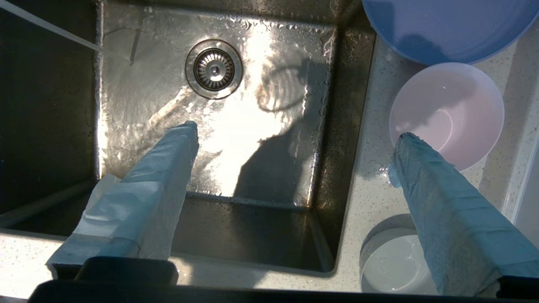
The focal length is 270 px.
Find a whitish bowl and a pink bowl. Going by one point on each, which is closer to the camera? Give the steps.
Whitish bowl: pixel (389, 263), depth ≈ 36.0 cm
Pink bowl: pixel (448, 115), depth ≈ 32.7 cm
Comparison: 32.7 < 36.0
Closer to the camera: pink bowl
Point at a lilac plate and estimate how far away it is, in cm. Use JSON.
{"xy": [446, 29], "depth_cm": 31.2}
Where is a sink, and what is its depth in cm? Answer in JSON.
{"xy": [210, 138], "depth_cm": 57.3}
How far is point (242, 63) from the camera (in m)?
0.55
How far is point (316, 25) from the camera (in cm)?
52.6
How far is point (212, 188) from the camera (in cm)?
58.3
